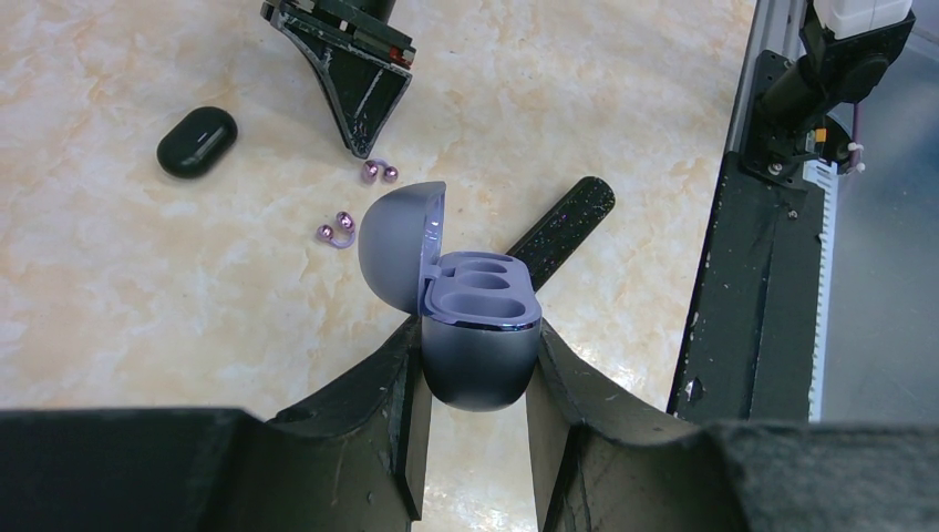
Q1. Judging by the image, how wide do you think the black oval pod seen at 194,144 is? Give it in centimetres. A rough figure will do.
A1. 4

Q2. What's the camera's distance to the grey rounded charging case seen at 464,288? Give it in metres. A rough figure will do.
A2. 0.11

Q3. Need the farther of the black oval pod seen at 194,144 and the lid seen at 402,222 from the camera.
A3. black oval pod

